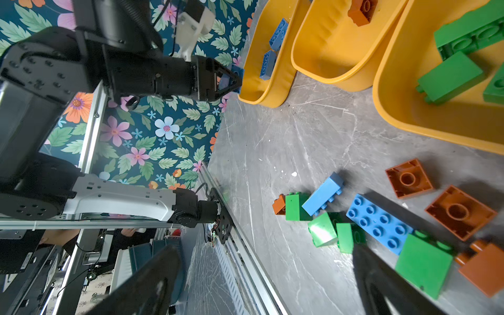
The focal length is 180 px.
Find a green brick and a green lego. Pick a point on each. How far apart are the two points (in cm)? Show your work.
Green brick: at (424, 261), depth ≈ 15.6 cm
Green lego: at (457, 74), depth ≈ 17.2 cm
Difference across the image ≈ 17.0 cm
Depth difference = 17.2 - 15.6 = 1.6 cm
Total distance = √(difference across the image² + depth difference²) = √(17.0² + 1.6²) = 17.1 cm
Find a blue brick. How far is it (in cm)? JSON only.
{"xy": [386, 227], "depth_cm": 19.4}
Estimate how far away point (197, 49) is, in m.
0.686
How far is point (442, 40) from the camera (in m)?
0.175
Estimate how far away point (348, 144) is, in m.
0.268
